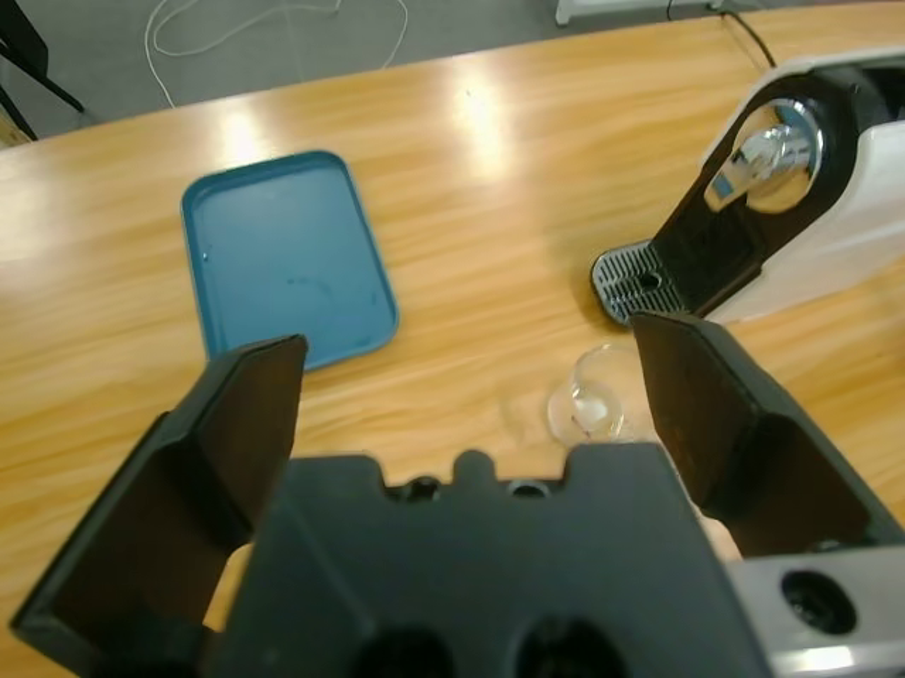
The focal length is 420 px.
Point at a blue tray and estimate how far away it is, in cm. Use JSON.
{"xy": [284, 260], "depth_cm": 41.3}
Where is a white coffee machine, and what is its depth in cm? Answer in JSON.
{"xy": [789, 218], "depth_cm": 26.6}
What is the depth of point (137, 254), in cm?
40.8
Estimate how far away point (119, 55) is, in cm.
150.6
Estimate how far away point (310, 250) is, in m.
0.417
